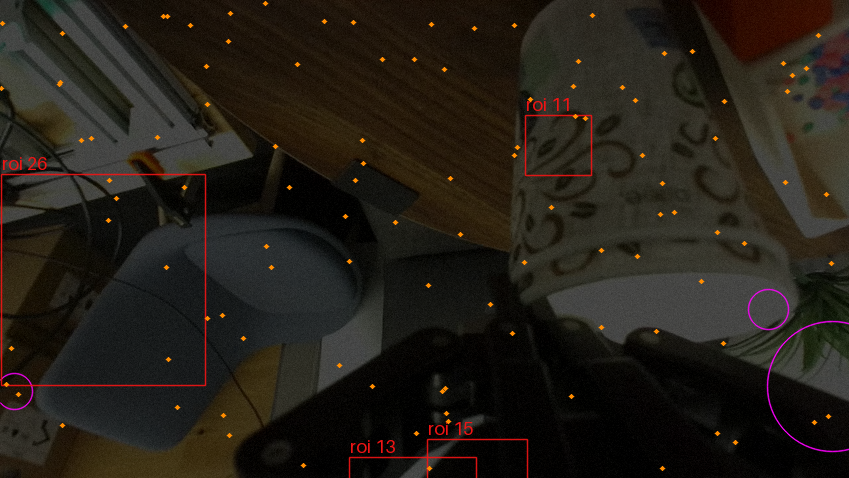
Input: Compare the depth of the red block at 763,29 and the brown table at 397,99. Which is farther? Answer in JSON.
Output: {"answer": "brown table"}
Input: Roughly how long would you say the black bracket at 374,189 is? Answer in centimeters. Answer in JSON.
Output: {"answer_cm": 5.1}
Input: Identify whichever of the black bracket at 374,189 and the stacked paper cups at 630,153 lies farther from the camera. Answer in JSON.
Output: {"answer": "black bracket"}
